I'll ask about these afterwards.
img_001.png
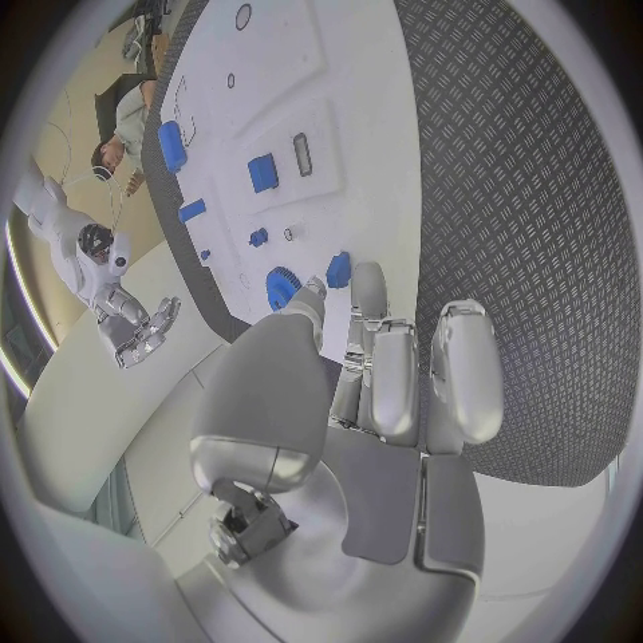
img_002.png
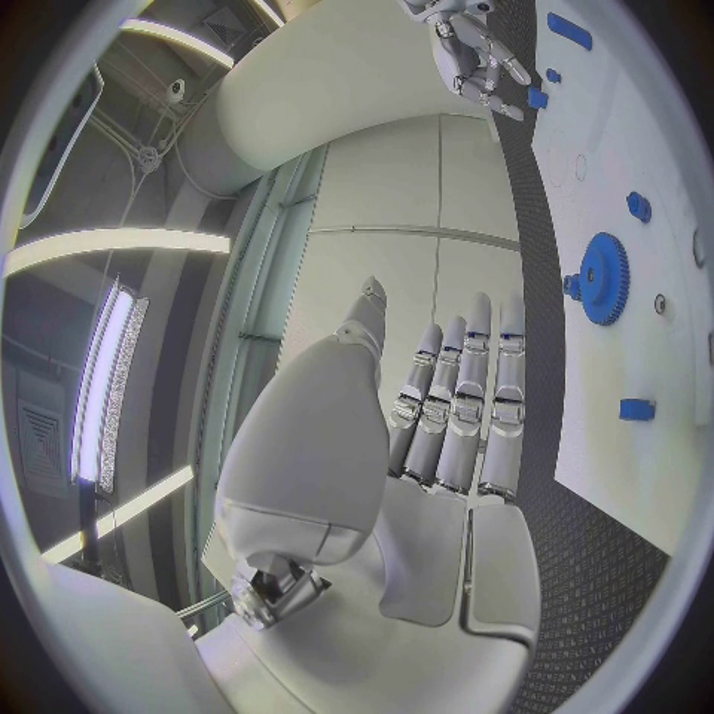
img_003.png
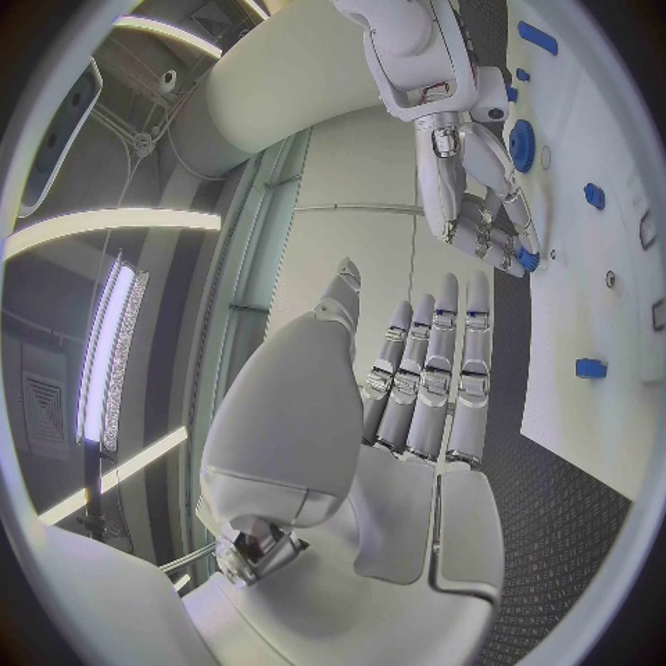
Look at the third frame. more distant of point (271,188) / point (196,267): point (271,188)
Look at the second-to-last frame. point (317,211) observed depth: 45.3 inches
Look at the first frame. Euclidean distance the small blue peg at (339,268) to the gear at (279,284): 3.4 inches
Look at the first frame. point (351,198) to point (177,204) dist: 15.1 inches
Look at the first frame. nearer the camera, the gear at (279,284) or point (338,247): point (338,247)
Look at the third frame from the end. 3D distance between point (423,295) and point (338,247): 2.9 inches
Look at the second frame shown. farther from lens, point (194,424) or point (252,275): point (252,275)
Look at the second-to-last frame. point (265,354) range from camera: 62.3 inches
